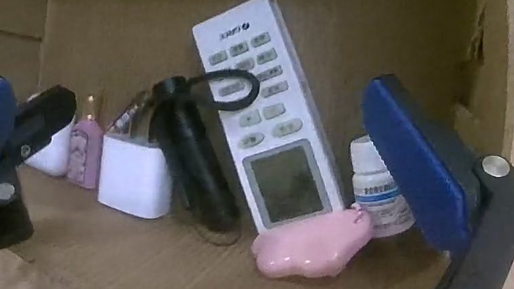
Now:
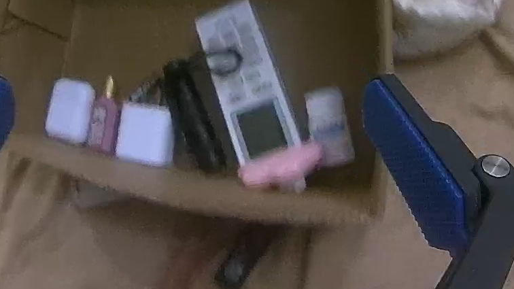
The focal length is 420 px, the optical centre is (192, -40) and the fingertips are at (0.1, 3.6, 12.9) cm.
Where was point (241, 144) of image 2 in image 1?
[258, 203]
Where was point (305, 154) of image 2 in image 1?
[346, 225]
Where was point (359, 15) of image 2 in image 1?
[437, 15]
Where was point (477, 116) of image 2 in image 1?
out of view
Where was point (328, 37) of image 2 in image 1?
[384, 47]
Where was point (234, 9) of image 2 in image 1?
[248, 12]
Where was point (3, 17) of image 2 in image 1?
out of view
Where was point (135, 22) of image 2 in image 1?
[119, 20]
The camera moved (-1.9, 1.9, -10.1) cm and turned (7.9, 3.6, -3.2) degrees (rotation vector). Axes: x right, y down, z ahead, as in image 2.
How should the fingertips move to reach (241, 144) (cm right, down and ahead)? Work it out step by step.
In image 1: (258, 203)
Lens distortion: too large to triangulate
Depth ≈ 26.1 cm
Right of the camera ≈ 3.3 cm
Down from the camera ≈ 12.4 cm
From the fingertips = (right, down, depth) − fingertips = (3.3, 12.4, 26.1) − (0.1, 3.6, 12.9) = (3.2, 8.8, 13.2) cm
Would closing now pinch that exact spot? no
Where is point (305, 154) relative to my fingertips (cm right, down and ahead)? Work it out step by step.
In image 1: (346, 225)
Lens distortion: too large to triangulate
Depth ≈ 22.3 cm
Right of the camera ≈ 6.7 cm
Down from the camera ≈ 11.5 cm
From the fingertips = (right, down, depth) − fingertips = (6.7, 11.5, 22.3) − (0.1, 3.6, 12.9) = (6.6, 7.9, 9.4) cm
Would closing now pinch that exact spot? no
